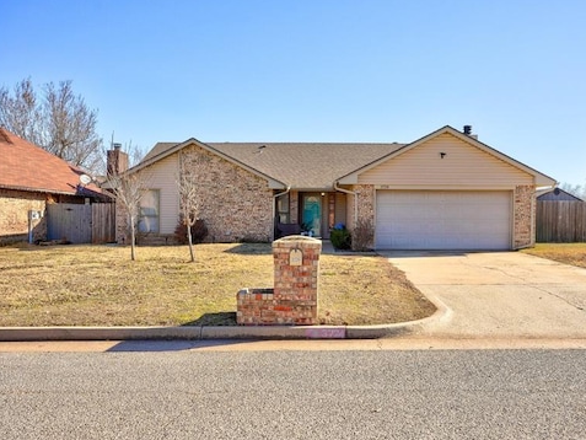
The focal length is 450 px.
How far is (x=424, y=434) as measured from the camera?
323cm

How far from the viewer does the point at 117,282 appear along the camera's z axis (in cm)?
975

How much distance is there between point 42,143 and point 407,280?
1384 inches

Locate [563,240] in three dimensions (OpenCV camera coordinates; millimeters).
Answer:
(12640, 946, 20034)

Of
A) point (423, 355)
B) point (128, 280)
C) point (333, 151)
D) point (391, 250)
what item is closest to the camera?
point (423, 355)

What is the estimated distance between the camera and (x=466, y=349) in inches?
209

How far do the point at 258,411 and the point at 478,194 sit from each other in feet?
50.8

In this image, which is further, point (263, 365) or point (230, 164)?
point (230, 164)

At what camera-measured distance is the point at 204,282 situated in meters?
9.64

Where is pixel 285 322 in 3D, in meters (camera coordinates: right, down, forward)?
(-0.10, 1.43, 6.19)

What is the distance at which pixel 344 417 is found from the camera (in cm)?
355

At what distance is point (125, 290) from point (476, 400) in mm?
6901

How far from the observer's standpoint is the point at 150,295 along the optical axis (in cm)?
824

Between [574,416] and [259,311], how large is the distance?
392 cm

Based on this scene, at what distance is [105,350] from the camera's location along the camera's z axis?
18.2ft

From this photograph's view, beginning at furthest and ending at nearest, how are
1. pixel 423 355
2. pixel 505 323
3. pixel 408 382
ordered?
1. pixel 505 323
2. pixel 423 355
3. pixel 408 382

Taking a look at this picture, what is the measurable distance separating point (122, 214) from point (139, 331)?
15122 millimetres

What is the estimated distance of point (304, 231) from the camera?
21190mm

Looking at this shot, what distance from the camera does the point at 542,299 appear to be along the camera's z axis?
7866 millimetres

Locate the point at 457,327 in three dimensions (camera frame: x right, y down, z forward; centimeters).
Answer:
(239, 156, 626)

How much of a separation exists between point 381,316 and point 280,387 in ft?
8.93

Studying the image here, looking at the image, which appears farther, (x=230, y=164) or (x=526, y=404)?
(x=230, y=164)

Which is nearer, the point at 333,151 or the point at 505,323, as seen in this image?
the point at 505,323
